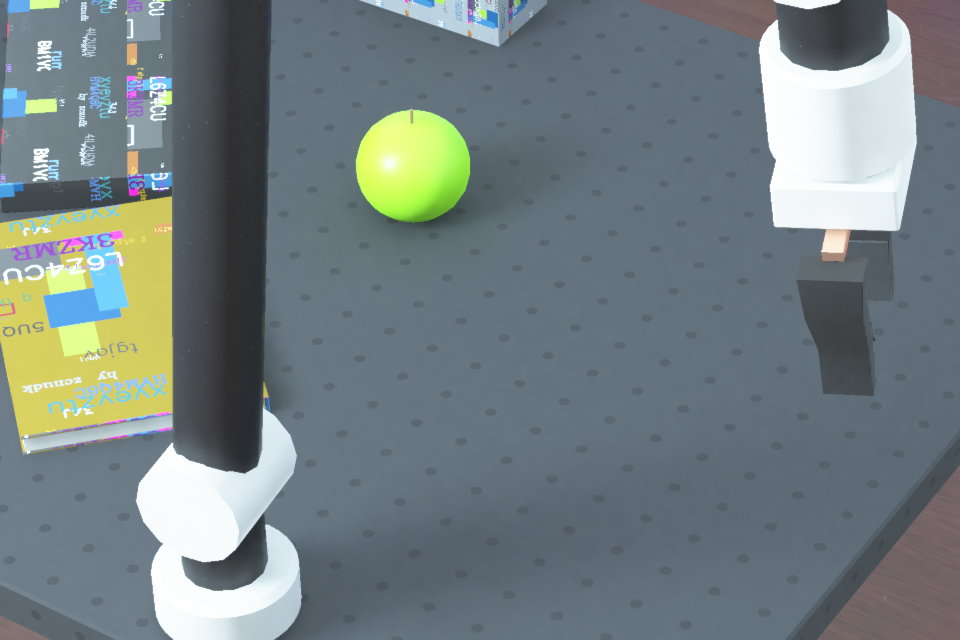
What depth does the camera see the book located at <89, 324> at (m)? 2.01
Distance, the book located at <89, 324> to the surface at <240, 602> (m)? 0.30
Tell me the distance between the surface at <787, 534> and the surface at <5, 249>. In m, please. 0.55
